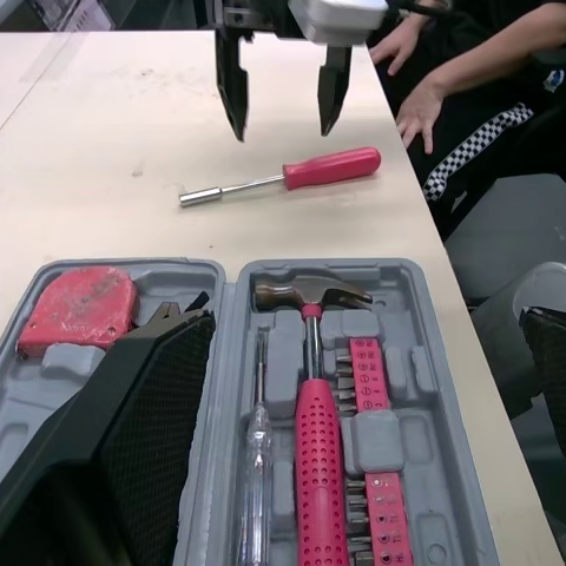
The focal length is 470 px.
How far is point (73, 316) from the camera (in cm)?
26.7
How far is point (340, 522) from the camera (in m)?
0.198
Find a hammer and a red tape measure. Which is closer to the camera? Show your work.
Hammer: at (311, 390), depth ≈ 23.9 cm
Red tape measure: at (74, 308), depth ≈ 27.1 cm
Compare the depths: 23.9 < 27.1
Closer to the camera: hammer
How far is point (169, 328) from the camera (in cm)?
8.1
